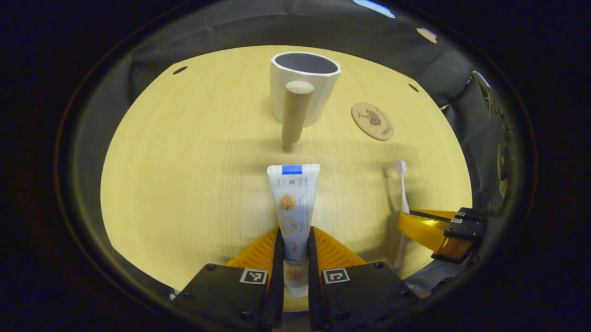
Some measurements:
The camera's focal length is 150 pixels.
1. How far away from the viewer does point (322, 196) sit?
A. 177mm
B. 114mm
A. 177mm
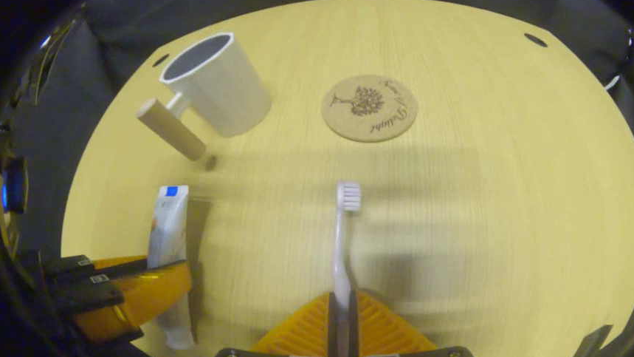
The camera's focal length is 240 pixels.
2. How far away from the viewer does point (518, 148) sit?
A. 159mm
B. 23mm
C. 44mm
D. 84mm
A. 159mm
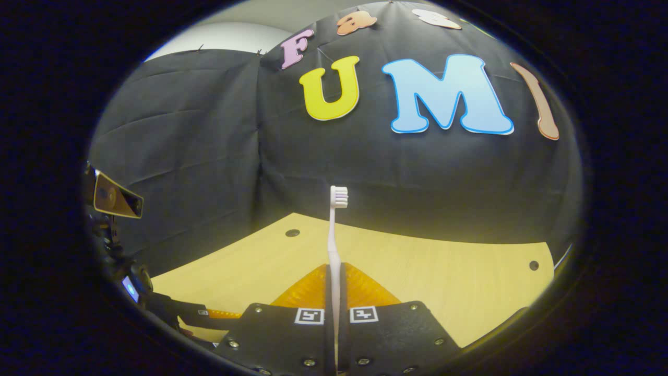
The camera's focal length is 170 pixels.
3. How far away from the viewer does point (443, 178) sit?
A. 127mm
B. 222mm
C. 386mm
C. 386mm
